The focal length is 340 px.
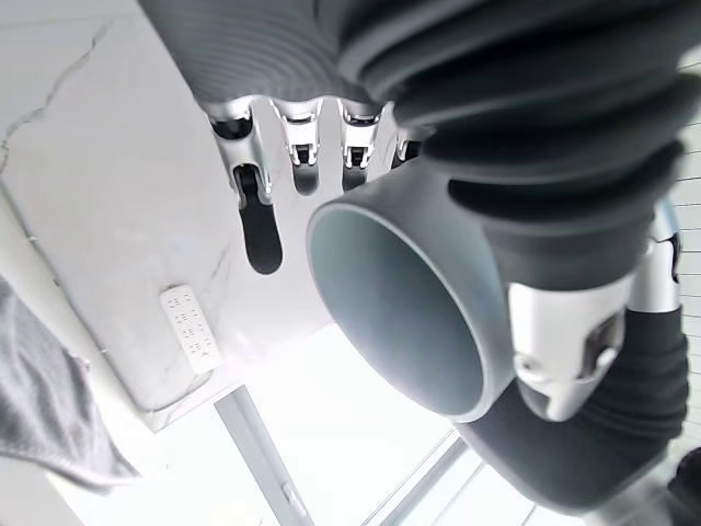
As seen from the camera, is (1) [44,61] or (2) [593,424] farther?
(1) [44,61]

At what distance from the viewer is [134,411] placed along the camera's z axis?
27.33 inches

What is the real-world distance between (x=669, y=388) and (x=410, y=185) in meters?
0.127

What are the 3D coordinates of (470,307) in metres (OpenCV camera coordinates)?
(0.028, 0.006, 0.085)

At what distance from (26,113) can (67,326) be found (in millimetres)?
375

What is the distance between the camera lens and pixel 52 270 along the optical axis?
609 millimetres

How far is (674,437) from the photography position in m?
0.142

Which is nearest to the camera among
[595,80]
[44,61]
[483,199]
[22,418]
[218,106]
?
[595,80]

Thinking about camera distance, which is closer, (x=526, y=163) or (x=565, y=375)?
(x=526, y=163)

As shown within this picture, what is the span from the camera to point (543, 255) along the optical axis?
0.065 meters

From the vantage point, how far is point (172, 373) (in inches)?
28.91

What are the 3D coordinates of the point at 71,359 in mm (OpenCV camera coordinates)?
(-359, 99, 434)

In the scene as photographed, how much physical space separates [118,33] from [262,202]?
2.676 ft

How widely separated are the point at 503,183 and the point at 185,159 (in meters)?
0.820

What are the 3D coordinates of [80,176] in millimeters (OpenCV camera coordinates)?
(-506, -193, 631)

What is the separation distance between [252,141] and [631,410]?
18.3cm

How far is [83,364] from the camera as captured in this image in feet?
1.462

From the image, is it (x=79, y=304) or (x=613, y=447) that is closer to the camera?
(x=613, y=447)

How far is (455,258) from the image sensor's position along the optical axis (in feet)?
0.279

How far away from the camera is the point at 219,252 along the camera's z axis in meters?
0.789

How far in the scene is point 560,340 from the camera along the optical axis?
0.251 feet

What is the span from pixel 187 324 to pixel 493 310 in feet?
2.518

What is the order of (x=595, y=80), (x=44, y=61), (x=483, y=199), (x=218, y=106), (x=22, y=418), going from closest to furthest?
1. (x=595, y=80)
2. (x=483, y=199)
3. (x=218, y=106)
4. (x=22, y=418)
5. (x=44, y=61)
